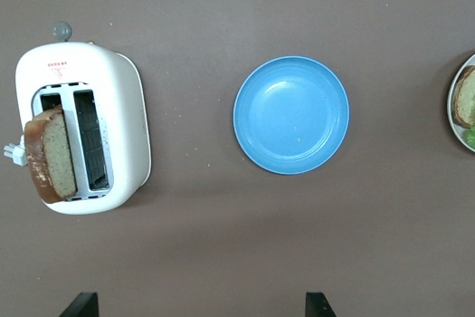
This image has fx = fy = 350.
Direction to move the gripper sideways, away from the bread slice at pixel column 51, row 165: right.
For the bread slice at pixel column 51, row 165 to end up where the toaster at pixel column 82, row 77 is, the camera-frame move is 2.0 cm to the right, 11.0 cm up and 3.9 cm forward.
